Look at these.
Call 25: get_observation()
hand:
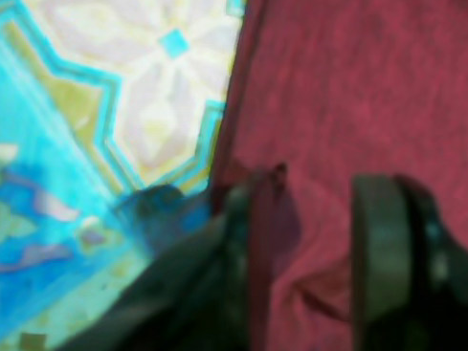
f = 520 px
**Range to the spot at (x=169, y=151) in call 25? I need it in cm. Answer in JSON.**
{"estimate_cm": 18.0}

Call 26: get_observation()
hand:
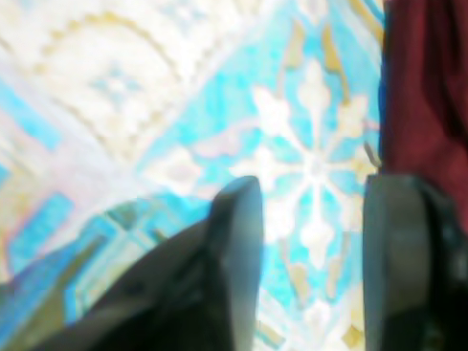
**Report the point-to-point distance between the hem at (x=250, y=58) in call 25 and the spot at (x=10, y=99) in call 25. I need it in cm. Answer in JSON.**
{"estimate_cm": 7.4}

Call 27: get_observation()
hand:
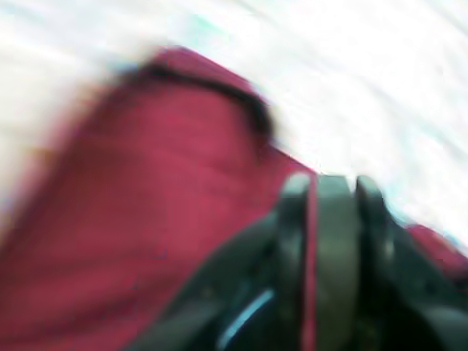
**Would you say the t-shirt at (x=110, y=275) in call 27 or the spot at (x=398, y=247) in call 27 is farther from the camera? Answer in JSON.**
{"estimate": "t-shirt at (x=110, y=275) in call 27"}

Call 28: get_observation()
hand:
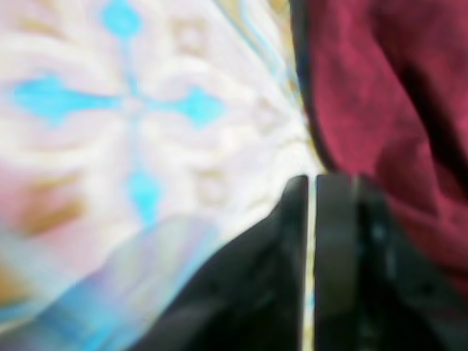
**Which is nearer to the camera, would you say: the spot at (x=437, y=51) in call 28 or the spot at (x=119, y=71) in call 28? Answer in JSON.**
{"estimate": "spot at (x=119, y=71) in call 28"}

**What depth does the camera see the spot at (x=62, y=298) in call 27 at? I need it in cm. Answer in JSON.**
{"estimate_cm": 19.1}

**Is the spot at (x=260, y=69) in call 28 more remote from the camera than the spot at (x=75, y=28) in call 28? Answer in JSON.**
{"estimate": true}

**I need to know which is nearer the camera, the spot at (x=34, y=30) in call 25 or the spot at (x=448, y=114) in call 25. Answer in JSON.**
{"estimate": "spot at (x=34, y=30) in call 25"}

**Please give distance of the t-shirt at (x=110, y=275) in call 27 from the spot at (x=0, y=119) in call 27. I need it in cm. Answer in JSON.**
{"estimate_cm": 6.8}

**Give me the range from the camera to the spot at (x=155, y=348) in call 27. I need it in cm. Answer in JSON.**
{"estimate_cm": 7.3}

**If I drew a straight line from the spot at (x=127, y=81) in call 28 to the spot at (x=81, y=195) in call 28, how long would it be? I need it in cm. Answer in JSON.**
{"estimate_cm": 3.1}

